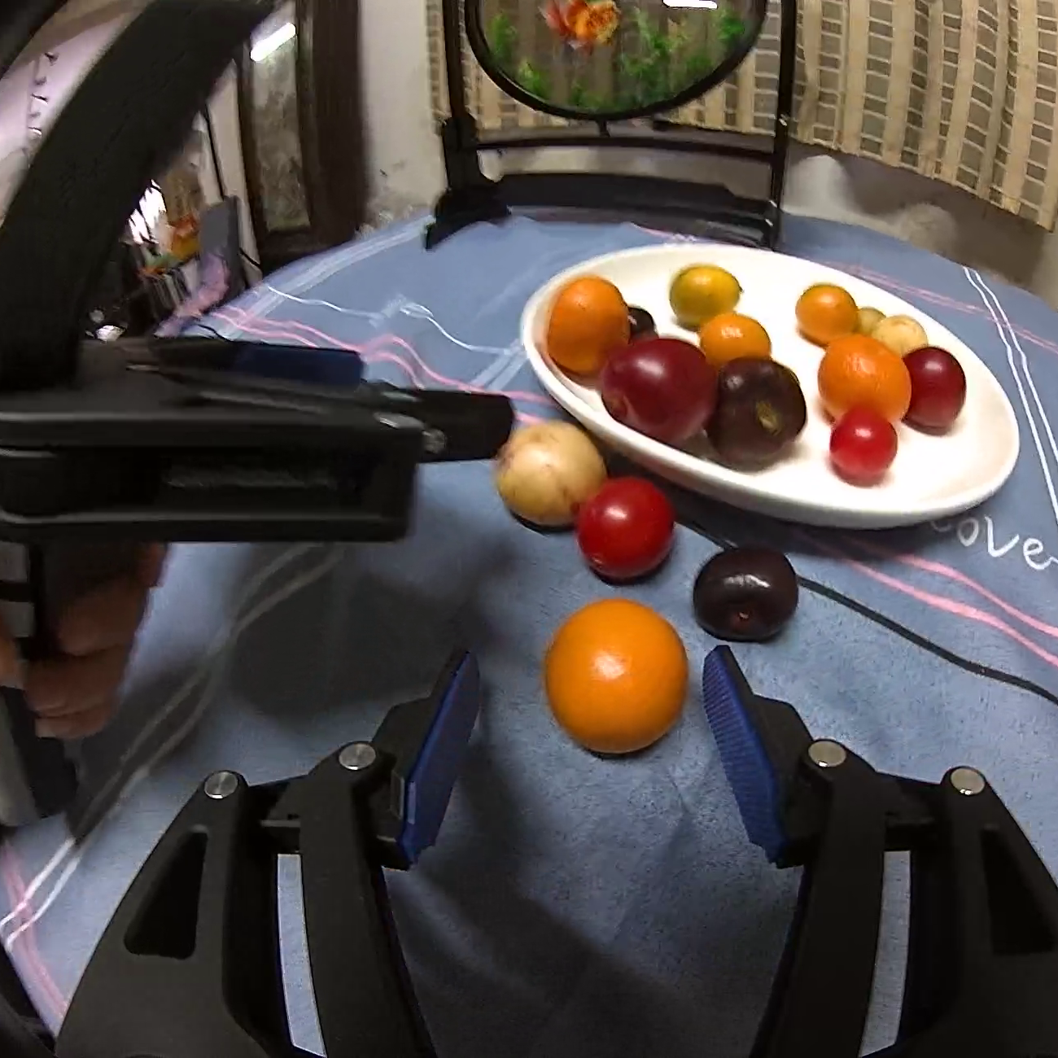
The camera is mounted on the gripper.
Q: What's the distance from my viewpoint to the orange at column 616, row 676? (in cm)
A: 11.1
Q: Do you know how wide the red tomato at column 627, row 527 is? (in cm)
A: 3.3
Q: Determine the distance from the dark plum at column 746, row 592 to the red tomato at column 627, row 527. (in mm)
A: 41
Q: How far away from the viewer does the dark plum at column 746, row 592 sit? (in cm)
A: 13.8
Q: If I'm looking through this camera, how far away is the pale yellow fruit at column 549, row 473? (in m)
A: 0.168
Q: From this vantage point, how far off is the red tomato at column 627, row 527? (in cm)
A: 15.2
